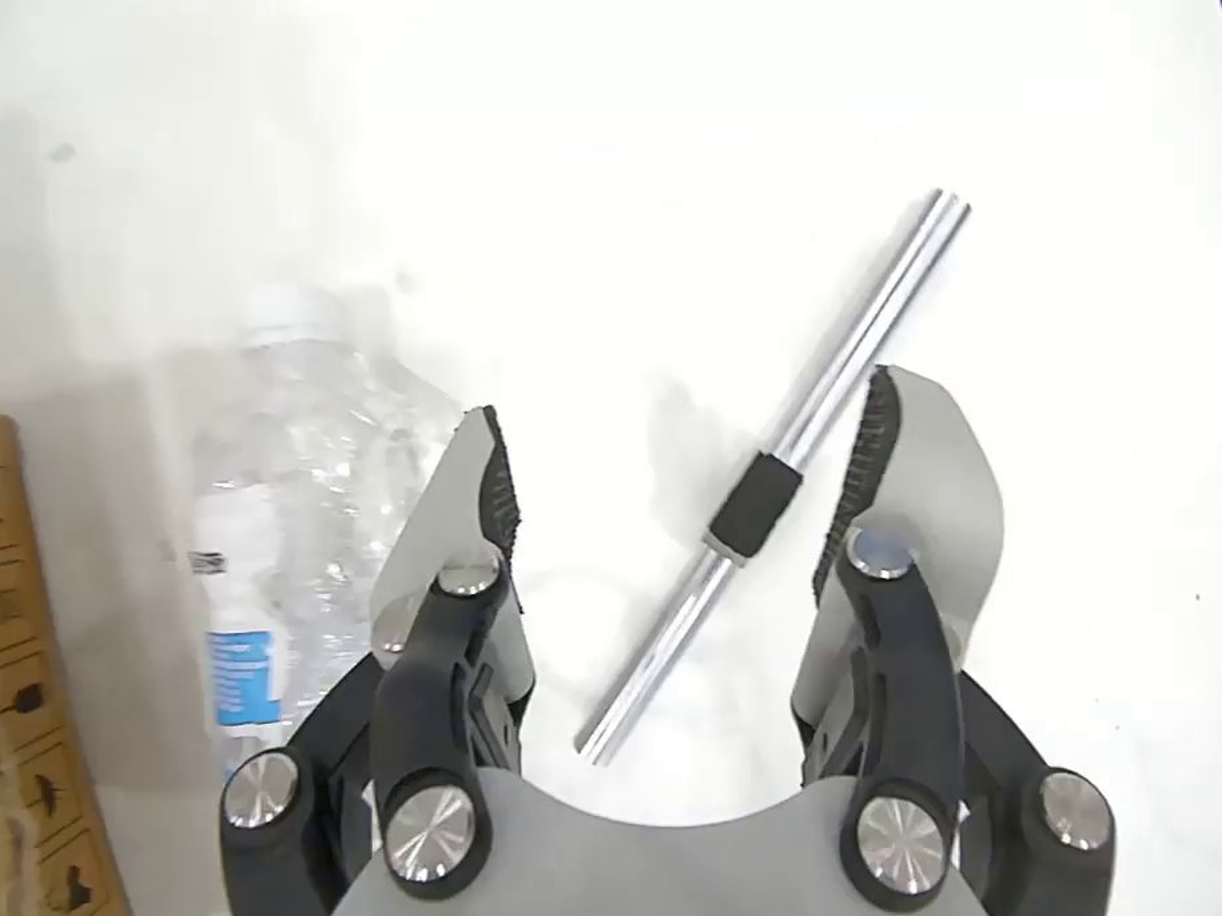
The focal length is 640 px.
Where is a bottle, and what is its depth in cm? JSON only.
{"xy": [313, 472], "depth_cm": 19.2}
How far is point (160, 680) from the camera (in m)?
0.246
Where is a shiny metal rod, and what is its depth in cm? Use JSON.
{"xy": [912, 257], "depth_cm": 21.2}
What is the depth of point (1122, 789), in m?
0.215
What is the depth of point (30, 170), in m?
0.244
